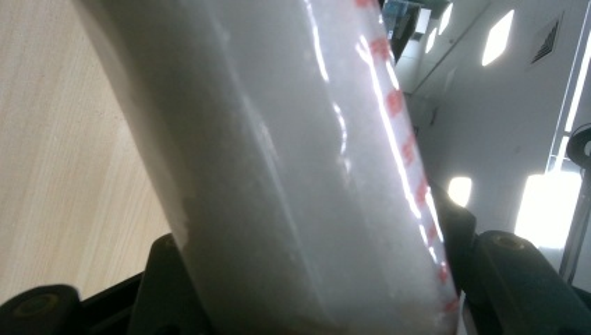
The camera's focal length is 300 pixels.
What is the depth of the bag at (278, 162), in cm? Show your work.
Physical size ≈ 5.4 cm
Edges: (158, 196), (411, 126)
Size in pixels = √((411 − 158)² + (196 − 126)²) = 263 px
Depth = focal length × physical size / size in pixels = 300 × 5.4 / 263 = 6.2 cm
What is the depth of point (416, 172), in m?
0.06
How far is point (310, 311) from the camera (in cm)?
6.2
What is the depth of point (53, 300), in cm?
6.3
